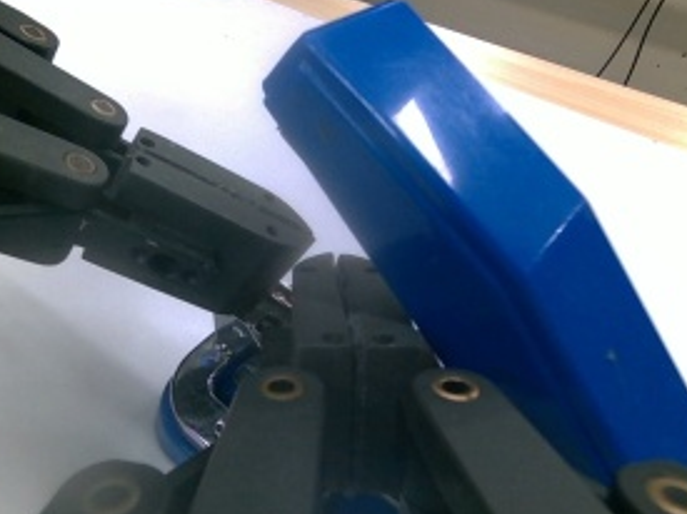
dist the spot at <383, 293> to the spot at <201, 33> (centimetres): 26.6
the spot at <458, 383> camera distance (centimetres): 6.1
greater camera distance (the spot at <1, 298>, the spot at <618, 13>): spot at <618, 13>
